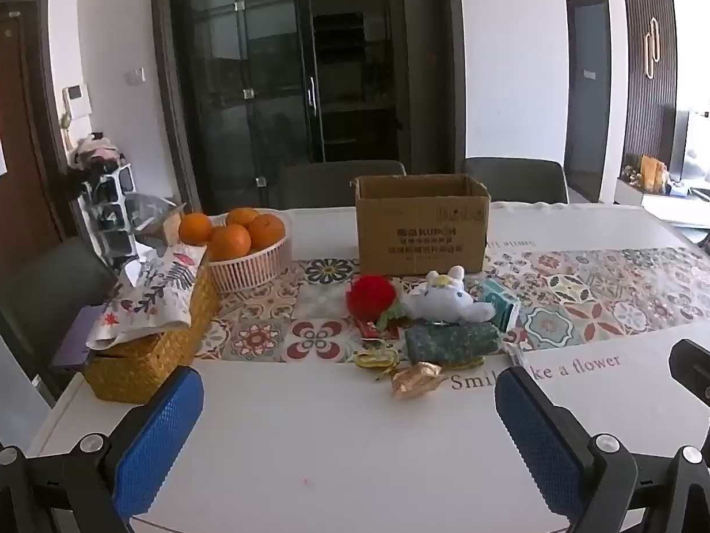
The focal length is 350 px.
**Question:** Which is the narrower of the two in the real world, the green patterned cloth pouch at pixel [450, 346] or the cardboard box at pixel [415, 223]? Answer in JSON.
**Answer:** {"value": "green patterned cloth pouch"}

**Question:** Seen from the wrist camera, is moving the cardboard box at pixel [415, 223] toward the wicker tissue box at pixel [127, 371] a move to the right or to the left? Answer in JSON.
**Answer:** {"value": "left"}

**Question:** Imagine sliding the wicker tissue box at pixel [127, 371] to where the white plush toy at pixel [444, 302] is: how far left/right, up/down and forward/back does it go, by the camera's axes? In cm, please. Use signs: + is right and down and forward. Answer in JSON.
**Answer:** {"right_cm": 42.6, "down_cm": -8.7, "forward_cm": 11.0}

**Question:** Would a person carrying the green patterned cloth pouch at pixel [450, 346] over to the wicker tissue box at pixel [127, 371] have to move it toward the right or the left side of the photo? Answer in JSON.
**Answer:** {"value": "left"}

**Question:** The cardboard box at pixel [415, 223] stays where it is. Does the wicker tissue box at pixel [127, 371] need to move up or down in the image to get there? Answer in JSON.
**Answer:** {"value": "up"}

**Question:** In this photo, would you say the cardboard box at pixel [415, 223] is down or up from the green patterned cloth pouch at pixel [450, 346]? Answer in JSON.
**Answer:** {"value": "up"}

